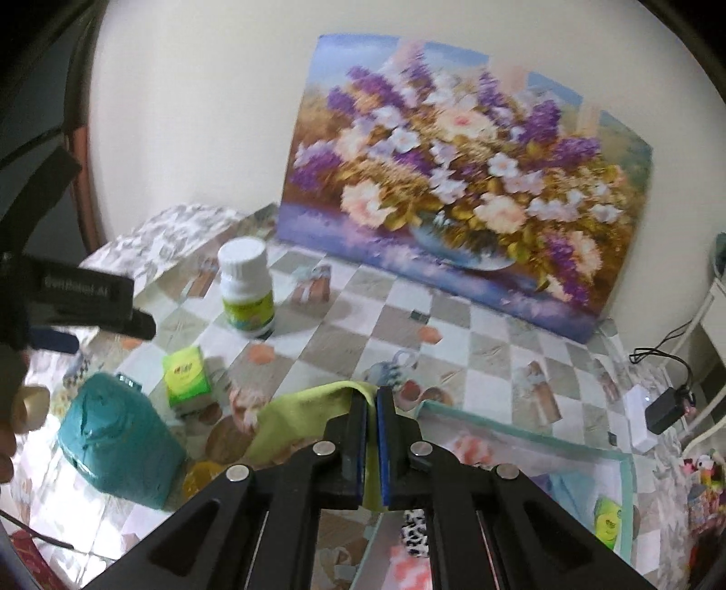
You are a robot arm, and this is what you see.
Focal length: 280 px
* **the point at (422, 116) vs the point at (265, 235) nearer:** the point at (422, 116)
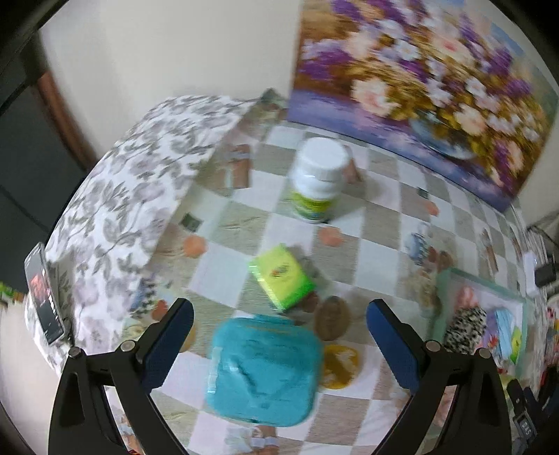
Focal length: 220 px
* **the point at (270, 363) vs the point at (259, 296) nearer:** the point at (270, 363)
